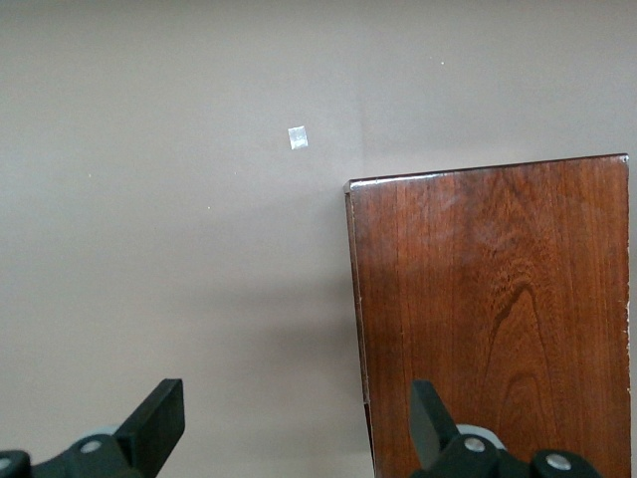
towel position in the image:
not found
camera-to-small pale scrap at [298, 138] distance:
557mm
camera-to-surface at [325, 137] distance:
556mm
